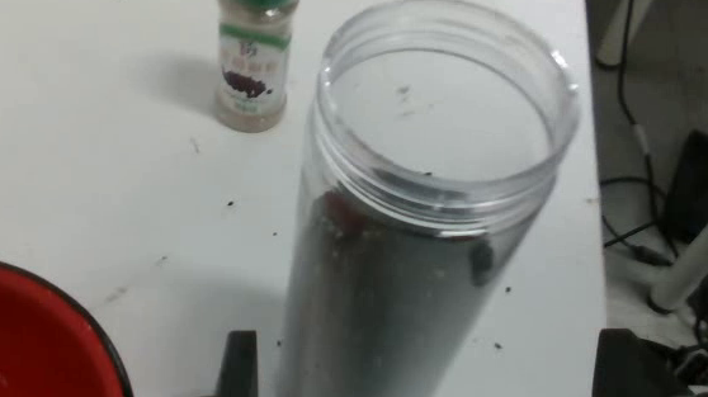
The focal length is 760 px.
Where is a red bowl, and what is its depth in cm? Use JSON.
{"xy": [4, 362], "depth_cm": 29.3}
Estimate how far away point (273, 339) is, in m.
0.34
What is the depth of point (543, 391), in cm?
33.7
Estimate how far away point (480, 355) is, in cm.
34.4
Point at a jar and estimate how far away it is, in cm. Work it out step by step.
Location: (444, 119)
Endpoints: (301, 183), (504, 265)
Apparent size = √((504 − 301)² + (265 − 183)²) = 219 px
True size ≈ 5.9 cm
Distance = focal length × true size ÷ apparent size = 760 × 5.9 ÷ 219 = 20.5 cm
